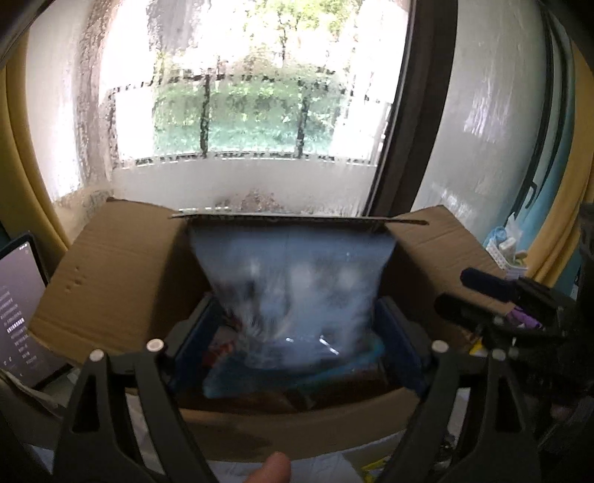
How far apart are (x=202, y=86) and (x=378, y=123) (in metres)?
0.286

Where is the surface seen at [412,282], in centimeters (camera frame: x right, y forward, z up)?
(14.5, 25.2, -5.2)

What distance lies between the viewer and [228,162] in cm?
31.7

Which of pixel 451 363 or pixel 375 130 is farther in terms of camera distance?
pixel 375 130

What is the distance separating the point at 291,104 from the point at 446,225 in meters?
0.282

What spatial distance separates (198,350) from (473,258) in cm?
30.5

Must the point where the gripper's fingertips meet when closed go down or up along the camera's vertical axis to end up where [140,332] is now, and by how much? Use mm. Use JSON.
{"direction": "down", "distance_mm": 32}

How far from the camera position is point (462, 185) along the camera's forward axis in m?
0.441

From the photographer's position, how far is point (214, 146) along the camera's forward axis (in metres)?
0.294

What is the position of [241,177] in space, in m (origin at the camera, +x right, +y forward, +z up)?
(-0.083, 0.340, 0.098)

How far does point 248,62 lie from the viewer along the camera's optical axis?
0.229m

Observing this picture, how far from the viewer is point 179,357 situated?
6.9cm

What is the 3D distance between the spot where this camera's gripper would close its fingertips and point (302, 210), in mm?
298

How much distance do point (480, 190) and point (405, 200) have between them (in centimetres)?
34.8

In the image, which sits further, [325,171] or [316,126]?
[325,171]

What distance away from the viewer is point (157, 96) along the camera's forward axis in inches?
8.62

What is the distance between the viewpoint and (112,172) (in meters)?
0.259

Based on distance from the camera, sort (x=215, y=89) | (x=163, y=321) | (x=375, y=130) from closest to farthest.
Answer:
(x=163, y=321) → (x=215, y=89) → (x=375, y=130)

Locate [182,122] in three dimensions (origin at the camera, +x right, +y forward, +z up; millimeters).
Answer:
(-155, 257, 162)

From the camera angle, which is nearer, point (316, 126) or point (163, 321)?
point (163, 321)

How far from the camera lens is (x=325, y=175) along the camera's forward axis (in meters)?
0.379

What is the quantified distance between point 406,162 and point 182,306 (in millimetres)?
390

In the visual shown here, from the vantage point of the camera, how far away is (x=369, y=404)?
116mm

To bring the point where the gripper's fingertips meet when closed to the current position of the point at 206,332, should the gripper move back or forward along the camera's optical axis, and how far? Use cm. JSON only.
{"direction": "back", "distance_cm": 3.7}

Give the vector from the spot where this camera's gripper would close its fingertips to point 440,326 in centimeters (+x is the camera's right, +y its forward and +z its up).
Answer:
(15.7, 6.5, -5.8)

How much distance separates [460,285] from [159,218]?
13.87 inches

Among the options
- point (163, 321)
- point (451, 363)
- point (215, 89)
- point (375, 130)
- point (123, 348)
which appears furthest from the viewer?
point (375, 130)
